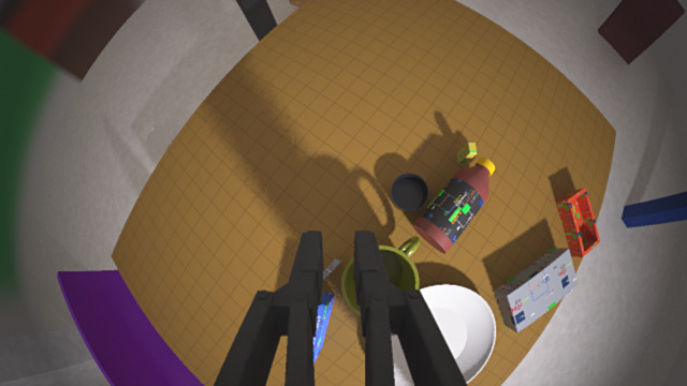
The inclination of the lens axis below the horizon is 78°.
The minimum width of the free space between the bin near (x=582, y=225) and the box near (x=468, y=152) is 20.4 cm.
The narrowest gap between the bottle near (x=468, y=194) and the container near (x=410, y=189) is 0.6 cm.
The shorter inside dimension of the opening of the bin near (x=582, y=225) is 4.9 cm.
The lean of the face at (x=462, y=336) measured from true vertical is 88°.
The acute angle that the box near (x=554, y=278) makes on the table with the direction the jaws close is 23°.
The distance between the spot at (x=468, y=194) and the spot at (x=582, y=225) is 29.9 cm.
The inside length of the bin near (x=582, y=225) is 9.7 cm.
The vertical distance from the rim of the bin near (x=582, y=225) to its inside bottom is 2.9 cm.
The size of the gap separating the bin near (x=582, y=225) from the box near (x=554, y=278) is 3.9 cm.
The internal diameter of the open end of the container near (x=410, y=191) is 5.3 cm.
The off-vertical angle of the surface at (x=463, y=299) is 58°.
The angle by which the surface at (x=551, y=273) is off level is 0°.
